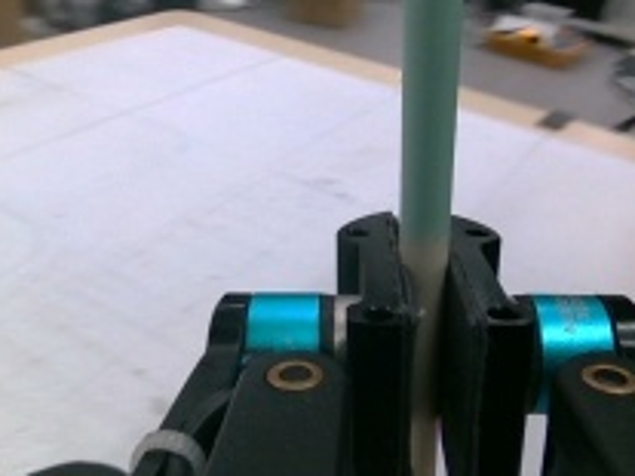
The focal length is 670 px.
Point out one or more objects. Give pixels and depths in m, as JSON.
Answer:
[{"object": "green handle", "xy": [434, 56], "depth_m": 0.078}]

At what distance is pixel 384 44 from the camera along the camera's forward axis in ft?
9.216

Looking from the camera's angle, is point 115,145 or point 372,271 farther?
point 115,145

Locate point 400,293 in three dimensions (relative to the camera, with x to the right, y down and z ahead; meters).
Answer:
(0.011, 0.007, 0.086)

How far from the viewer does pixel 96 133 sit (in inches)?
17.55

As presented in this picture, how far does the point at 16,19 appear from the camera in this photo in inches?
85.54

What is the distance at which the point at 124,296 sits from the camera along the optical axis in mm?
306

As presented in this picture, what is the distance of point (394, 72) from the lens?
1.986 feet

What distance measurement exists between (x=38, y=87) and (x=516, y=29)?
8.415 feet

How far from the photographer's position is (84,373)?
265 millimetres

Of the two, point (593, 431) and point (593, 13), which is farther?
point (593, 13)

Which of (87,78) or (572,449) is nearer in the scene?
(572,449)

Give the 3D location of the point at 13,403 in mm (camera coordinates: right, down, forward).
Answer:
(-112, 61, 250)

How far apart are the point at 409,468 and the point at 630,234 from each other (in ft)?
1.159

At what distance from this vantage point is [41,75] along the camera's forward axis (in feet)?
1.717

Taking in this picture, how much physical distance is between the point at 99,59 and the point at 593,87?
234.6 cm

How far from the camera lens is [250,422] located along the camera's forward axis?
6.4cm

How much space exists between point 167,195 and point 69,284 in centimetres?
9.2
